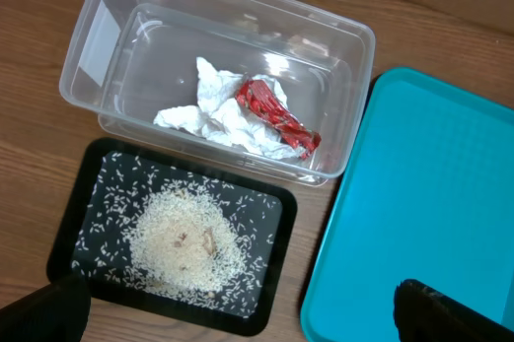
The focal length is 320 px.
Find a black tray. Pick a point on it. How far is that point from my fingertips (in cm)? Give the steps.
Where the fingertips would meet: at (240, 291), depth ≈ 9.5 cm
Black tray: at (224, 319), depth ≈ 41.7 cm
Ahead = object depth - fingertip depth = 41.7 - 9.5 = 32.2 cm
Right of the fingertips ≈ -2.4 cm
Down from the fingertips ≈ 15.1 cm
Distance = √(ahead² + right² + down²) = √(32.2² + (-2.4)² + 15.1²) = 35.6 cm
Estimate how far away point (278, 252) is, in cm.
42.9
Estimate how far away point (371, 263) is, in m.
0.445
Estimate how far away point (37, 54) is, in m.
0.432
